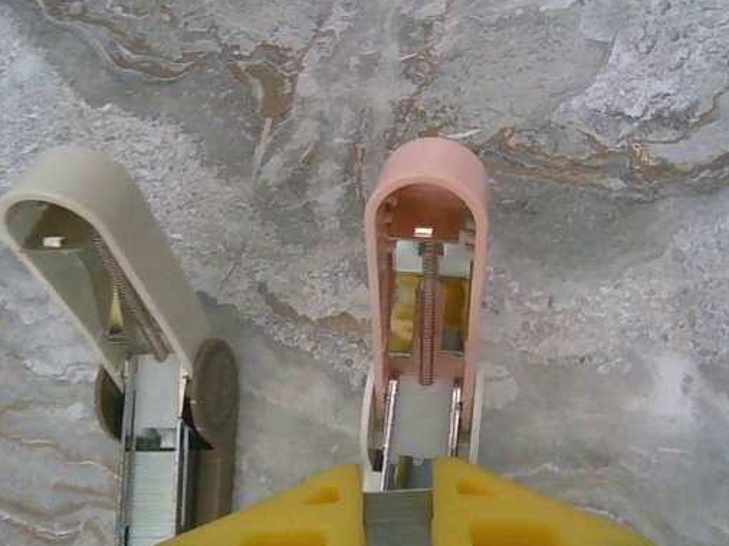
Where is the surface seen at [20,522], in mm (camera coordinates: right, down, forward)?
(-95, 69, 158)

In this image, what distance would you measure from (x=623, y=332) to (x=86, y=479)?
15.3cm

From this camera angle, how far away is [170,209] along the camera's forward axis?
181 mm

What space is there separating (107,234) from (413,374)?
71mm

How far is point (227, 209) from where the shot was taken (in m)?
0.18

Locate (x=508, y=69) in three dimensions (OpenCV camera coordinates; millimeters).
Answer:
(46, -65, 178)

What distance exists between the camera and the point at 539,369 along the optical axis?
148mm

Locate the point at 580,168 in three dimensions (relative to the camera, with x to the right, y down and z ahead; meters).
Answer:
(0.064, -0.031, 0.164)

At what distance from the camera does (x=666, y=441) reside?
0.14 m

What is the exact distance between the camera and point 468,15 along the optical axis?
0.19m

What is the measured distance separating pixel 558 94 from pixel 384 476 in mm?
125

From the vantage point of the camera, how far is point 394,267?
11.1 cm

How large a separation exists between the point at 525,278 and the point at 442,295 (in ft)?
0.17

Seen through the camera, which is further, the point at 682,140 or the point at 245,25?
the point at 245,25

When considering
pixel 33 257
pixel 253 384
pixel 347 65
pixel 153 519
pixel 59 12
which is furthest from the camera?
pixel 59 12

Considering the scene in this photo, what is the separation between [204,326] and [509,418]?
0.270 feet

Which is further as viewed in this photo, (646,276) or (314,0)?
(314,0)

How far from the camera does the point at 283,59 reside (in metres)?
0.19

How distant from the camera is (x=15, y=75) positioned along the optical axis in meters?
0.21

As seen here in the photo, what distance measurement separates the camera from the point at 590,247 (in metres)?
0.16

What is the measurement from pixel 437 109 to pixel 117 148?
0.11 m

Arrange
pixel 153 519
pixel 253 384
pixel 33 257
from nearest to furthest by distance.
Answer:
pixel 33 257 < pixel 153 519 < pixel 253 384

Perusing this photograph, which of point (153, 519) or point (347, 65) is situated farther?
point (347, 65)
